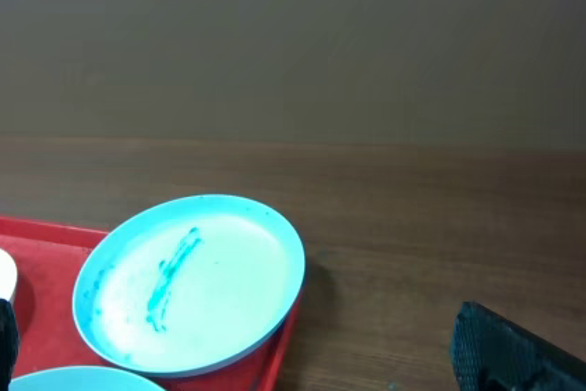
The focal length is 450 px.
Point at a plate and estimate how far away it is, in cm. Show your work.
Position in the image: (190, 278)
Opposite edges: (76, 286), (300, 286)
Apparent span = 300 − 76 = 224 px
Actual span ≈ 18.0 cm
Distance from the camera = focal length × actual span ÷ apparent span = 450 × 18.0 ÷ 224 = 36.2 cm
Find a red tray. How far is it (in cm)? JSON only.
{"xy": [48, 247], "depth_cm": 45.5}
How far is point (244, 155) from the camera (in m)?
0.622
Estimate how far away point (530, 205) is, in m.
0.446
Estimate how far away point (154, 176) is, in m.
0.590
